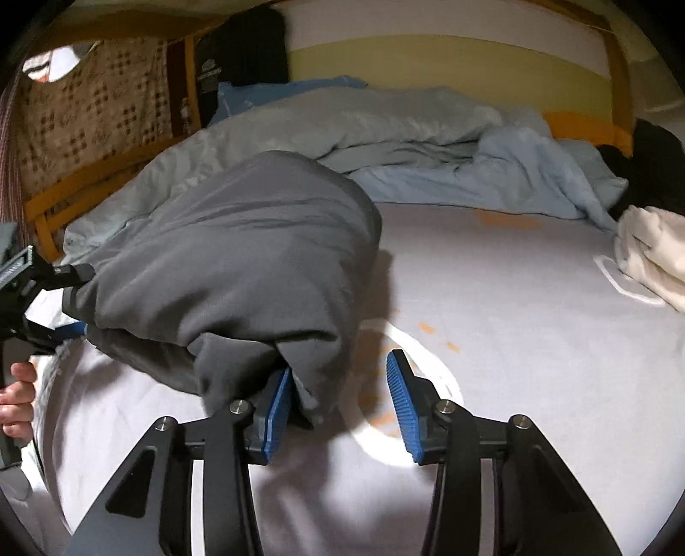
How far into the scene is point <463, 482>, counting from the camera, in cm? roughly 4.2 cm
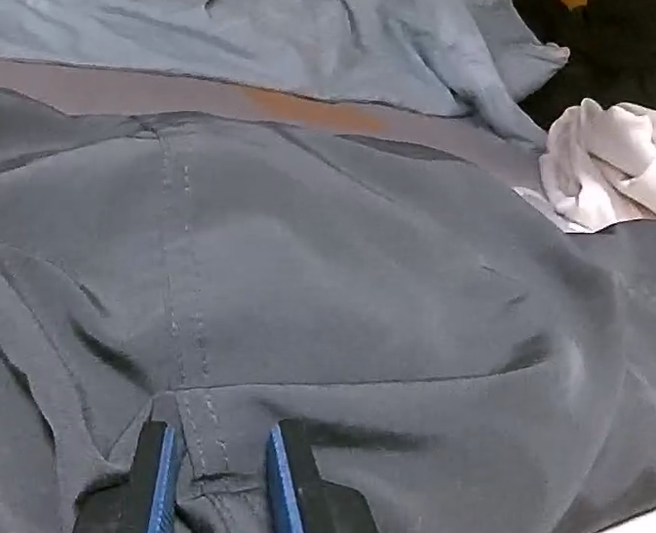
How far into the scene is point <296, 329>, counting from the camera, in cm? roughly 14.1 cm
